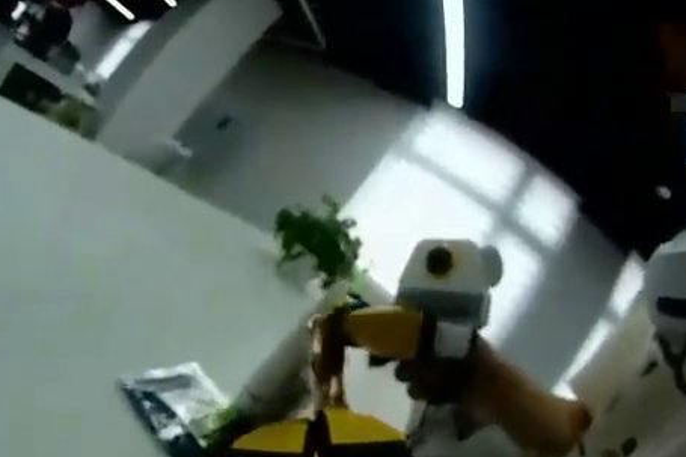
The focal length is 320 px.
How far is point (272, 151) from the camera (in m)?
3.025
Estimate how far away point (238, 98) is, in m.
3.260
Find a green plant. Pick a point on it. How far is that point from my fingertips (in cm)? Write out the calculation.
Where the fingertips would meet: pixel (299, 388), depth: about 12.4 cm
Green plant: pixel (320, 236), depth: about 113.3 cm
Forward = object depth - fingertip depth = 113.3 - 12.4 = 100.9 cm
Right of the fingertips: about 5.5 cm
Down from the fingertips: about -15.1 cm
Straight-line distance = sqrt(forward^2 + right^2 + down^2) = sqrt(100.9^2 + 5.5^2 + (-15.1)^2) = 102.2 cm
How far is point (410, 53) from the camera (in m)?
2.498
